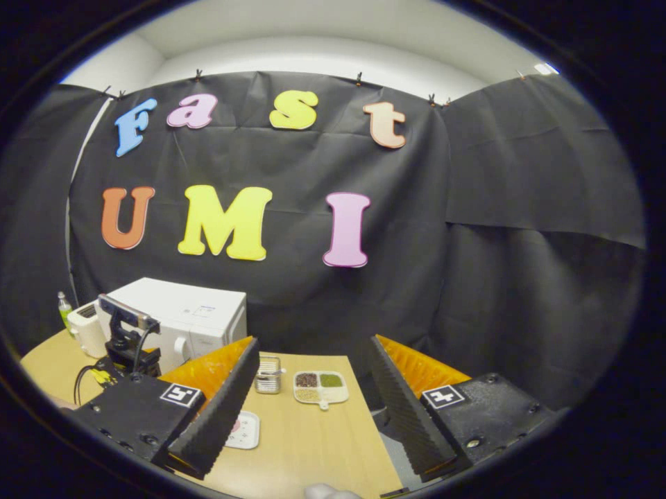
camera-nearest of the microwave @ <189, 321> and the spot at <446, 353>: the microwave @ <189, 321>
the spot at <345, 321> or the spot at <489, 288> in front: the spot at <489, 288>
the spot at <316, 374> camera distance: 58 centimeters
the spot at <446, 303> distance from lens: 85 centimeters
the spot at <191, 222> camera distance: 72 centimeters
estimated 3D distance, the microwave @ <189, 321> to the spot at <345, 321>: 60 centimeters
